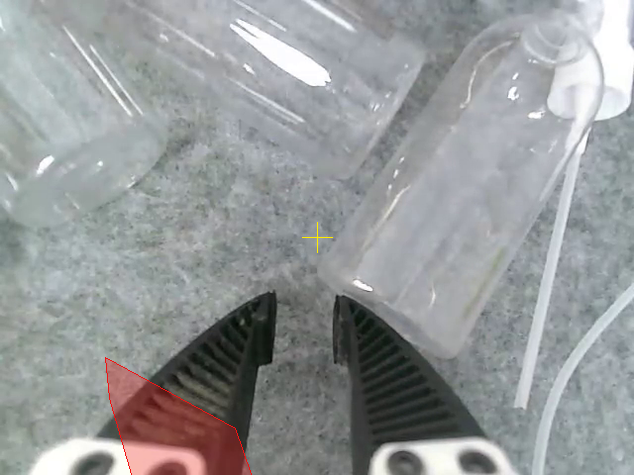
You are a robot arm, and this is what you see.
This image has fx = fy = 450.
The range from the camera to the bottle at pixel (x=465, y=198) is 14.6 cm.
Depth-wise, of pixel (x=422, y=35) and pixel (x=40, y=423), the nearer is pixel (x=40, y=423).
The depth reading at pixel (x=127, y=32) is 13.6 cm.
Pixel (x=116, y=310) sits 13.1 cm from the camera.
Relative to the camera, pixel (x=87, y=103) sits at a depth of 13.3 cm.
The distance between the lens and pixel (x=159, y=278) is 13.3 cm.
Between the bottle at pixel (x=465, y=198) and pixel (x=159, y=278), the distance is 10.0 cm.
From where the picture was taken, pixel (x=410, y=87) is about 14.6 cm away.
